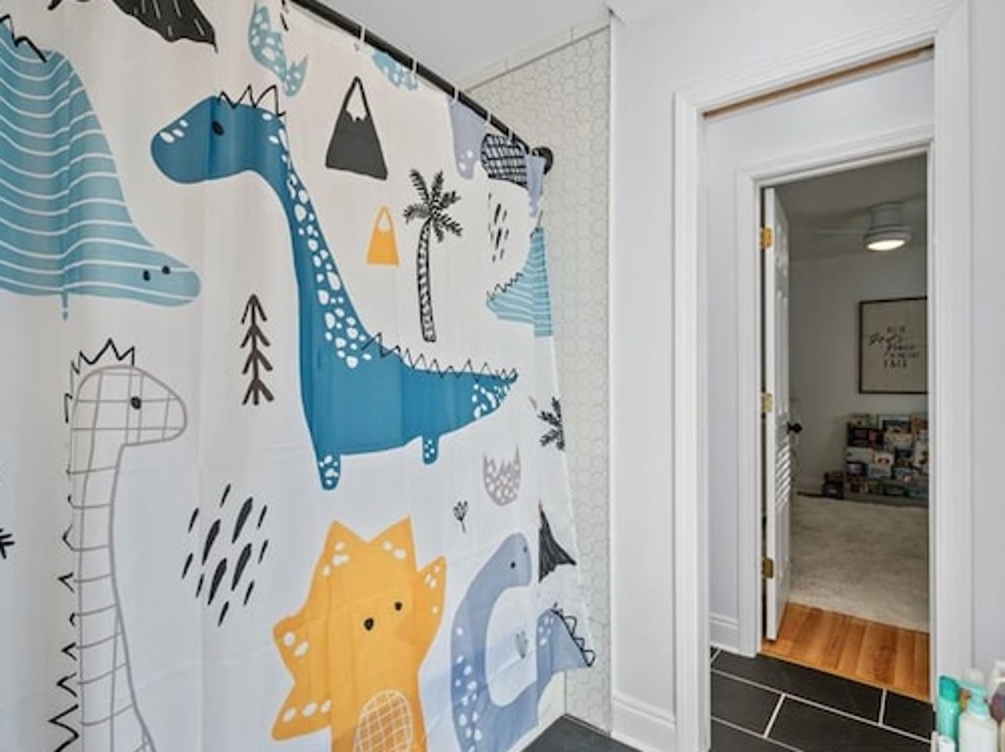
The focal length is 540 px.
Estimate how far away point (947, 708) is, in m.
1.064
